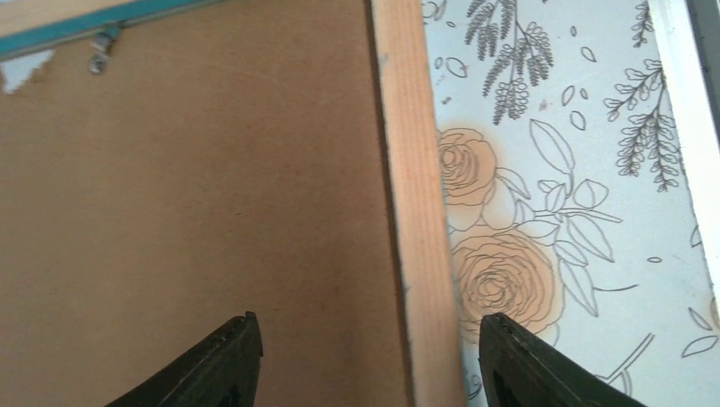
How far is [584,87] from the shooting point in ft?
0.380

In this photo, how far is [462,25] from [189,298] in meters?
0.139

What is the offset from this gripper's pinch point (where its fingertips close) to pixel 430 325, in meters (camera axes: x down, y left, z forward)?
(0.001, -0.018, 0.010)

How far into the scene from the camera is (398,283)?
0.119 meters

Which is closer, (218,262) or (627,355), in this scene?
(627,355)

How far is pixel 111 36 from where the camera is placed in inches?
5.94

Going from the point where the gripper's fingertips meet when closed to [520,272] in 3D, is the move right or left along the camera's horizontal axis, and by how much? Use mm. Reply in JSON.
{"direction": "right", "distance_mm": 49}

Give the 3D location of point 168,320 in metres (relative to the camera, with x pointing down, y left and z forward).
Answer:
(0.045, 0.073, 0.138)

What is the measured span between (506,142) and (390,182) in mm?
40

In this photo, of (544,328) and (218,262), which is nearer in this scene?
(544,328)

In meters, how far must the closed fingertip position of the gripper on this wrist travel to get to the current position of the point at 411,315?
0.017

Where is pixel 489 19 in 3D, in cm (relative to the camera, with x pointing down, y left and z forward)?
(-6.2, -4.3, 12.3)

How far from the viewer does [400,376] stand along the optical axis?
11.9cm

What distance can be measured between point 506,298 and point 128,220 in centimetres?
14.4

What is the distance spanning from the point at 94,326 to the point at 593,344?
0.594 ft

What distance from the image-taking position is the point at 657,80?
11.1 centimetres

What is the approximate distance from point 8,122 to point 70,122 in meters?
0.036

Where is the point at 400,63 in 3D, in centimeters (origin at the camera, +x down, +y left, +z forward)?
(-4.4, -1.2, 11.5)

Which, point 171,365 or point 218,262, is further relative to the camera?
point 218,262

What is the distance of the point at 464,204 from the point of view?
4.81 inches

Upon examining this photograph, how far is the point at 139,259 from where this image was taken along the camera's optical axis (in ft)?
0.470

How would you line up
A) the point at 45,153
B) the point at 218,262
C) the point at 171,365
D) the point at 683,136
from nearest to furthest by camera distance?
the point at 171,365
the point at 683,136
the point at 218,262
the point at 45,153

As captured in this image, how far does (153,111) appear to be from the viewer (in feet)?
0.482

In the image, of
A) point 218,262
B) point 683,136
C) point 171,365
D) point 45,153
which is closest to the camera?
point 171,365

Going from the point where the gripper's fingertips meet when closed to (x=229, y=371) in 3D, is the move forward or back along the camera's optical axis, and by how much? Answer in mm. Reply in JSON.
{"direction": "back", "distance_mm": 18}

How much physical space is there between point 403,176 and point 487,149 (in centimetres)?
3.3

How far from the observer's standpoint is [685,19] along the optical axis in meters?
0.111
